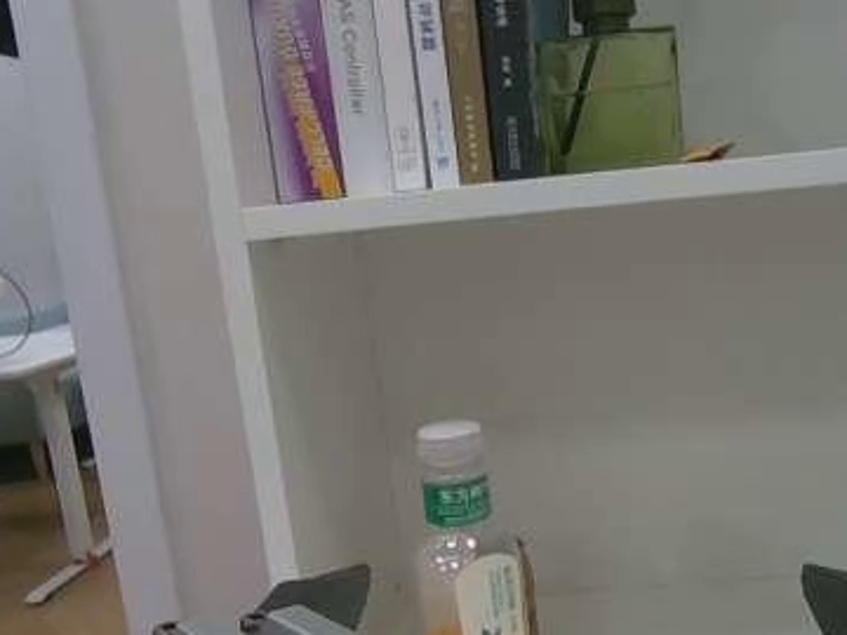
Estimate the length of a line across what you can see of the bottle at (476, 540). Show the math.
Real span ≈ 5.9 cm
Endpoints: (421, 545), (515, 538)
Apparent span = √((515 − 421)² + (545 − 538)²) = 94 px
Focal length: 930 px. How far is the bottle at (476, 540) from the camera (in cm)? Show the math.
Depth = focal length × real span ÷ apparent span = 930 × 5.9 ÷ 94 = 58.4 cm
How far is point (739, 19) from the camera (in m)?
0.701
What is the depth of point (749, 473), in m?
0.770
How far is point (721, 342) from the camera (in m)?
0.749
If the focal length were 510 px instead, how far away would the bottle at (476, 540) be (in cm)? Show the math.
Depth = focal length × real span ÷ apparent span = 510 × 5.9 ÷ 94 = 32.0 cm
